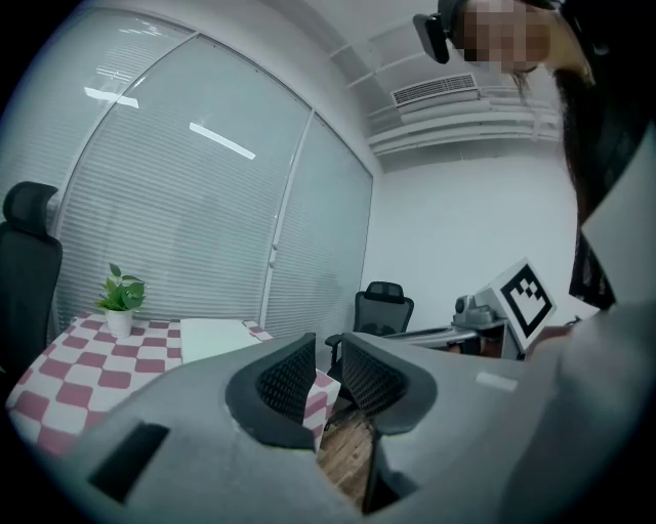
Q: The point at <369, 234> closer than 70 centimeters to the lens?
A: no
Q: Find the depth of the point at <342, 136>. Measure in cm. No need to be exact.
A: Around 131 centimeters.
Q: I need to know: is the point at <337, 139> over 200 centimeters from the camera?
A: no
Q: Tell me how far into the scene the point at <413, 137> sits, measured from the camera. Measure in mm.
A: 1425 millimeters.
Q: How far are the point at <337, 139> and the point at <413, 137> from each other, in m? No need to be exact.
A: I'd say 0.97 meters.
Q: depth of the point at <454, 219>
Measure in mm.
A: That's 1358 millimeters.
